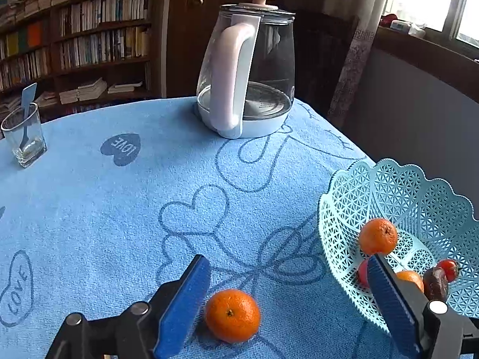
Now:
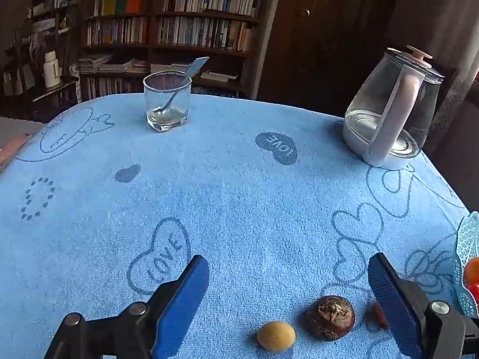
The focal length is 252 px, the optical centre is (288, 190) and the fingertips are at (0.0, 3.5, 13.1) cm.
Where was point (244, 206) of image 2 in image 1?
[72, 223]
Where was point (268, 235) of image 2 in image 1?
[92, 248]
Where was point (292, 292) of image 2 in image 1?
[112, 308]
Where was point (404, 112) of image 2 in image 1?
[227, 65]
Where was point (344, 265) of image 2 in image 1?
[170, 267]
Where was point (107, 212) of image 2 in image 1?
out of view
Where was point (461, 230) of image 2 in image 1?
[341, 189]
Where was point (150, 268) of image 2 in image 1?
[9, 302]
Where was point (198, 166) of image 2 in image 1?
[43, 193]
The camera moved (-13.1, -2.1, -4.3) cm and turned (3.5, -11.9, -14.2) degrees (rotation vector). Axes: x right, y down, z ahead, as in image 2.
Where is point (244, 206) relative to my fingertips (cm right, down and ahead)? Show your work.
Same point in image 1: (72, 223)
Lens distortion: too large to triangulate
Depth: about 26.8 cm
Right of the camera = (x - centre x) * depth / focal length = (244 - 288) * 26.8 / 252 = -4.7 cm
Down from the camera = (y - centre y) * depth / focal length = (206 - 190) * 26.8 / 252 = 1.7 cm
Offset = (right, down, depth) - fingertips = (-4.7, 1.7, 26.8) - (0.0, 3.5, 13.1) = (-4.7, -1.8, 13.7) cm
Between the fingers? no
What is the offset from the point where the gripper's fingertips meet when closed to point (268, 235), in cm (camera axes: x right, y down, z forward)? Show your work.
Same point in image 1: (92, 248)
Lens distortion: too large to triangulate
Depth: about 25.0 cm
Right of the camera = (x - centre x) * depth / focal length = (268 - 288) * 25.0 / 252 = -2.0 cm
Down from the camera = (y - centre y) * depth / focal length = (235 - 190) * 25.0 / 252 = 4.5 cm
Offset = (right, down, depth) - fingertips = (-2.0, 4.5, 25.0) - (0.0, 3.5, 13.1) = (-2.0, 1.0, 11.9) cm
Between the fingers? no
